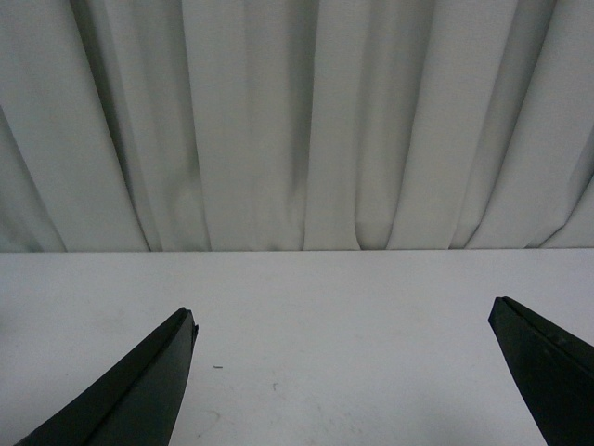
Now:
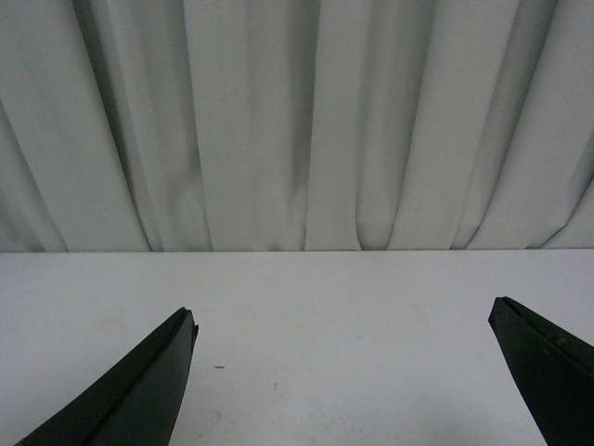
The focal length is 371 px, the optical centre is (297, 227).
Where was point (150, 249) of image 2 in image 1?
[149, 249]
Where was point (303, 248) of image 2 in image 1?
[302, 248]
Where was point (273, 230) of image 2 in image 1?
[272, 230]
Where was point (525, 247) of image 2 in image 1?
[524, 247]
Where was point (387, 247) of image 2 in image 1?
[386, 247]
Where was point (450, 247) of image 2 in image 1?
[449, 247]
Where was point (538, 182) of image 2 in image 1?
[538, 182]
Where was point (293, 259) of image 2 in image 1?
[292, 259]
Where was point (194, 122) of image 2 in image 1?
[192, 121]
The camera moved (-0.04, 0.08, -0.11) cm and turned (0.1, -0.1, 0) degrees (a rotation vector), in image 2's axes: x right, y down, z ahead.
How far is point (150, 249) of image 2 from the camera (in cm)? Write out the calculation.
In image 1: (149, 249)
Lens distortion: small
Without the rotation = (149, 249) rotated by (-0.1, 0.1, 0) degrees = (150, 250)
Disparity in y = 250 − 249 = 1 px, too small to triangulate
Estimated depth ≈ 57.9 cm
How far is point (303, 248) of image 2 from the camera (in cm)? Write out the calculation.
In image 1: (302, 248)
Lens distortion: small
Without the rotation = (302, 248) rotated by (-0.1, 0.1, 0) degrees = (303, 249)
Disparity in y = 249 − 248 = 1 px, too small to triangulate
Estimated depth ≈ 57.2 cm
